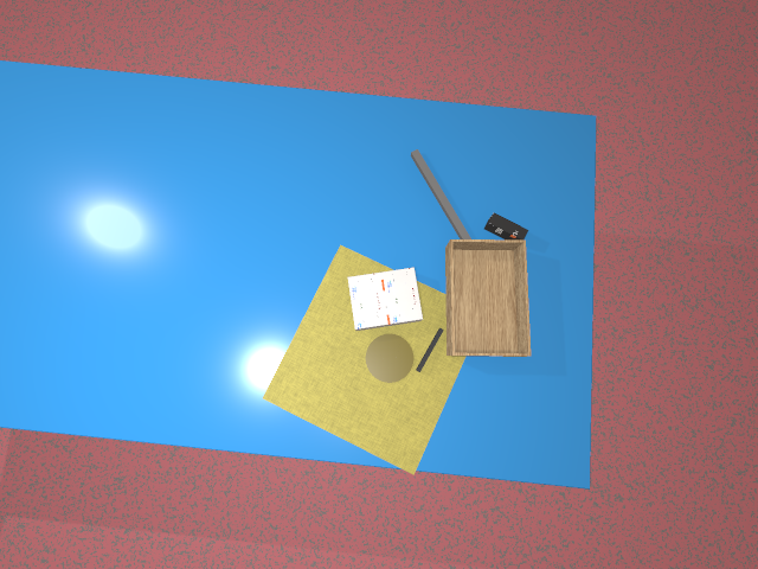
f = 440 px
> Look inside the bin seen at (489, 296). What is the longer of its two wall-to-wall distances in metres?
0.221
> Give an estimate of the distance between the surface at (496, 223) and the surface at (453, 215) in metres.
0.094
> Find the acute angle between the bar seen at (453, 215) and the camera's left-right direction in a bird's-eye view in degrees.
61
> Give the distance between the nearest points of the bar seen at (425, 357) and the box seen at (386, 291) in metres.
0.040
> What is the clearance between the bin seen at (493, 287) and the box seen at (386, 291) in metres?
0.054
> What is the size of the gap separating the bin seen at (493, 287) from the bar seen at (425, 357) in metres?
0.008
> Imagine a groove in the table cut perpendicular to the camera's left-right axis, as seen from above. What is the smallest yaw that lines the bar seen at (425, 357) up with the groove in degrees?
30
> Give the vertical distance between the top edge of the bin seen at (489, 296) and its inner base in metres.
0.064
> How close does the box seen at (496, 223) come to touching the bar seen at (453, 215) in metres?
0.040
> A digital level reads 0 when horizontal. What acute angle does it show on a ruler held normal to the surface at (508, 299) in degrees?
89
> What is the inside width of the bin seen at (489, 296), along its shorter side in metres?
0.142
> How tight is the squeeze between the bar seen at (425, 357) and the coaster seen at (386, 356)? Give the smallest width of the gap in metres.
0.009
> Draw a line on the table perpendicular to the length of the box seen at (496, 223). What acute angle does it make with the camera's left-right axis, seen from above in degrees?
62
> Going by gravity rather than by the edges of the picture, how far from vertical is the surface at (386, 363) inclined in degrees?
90
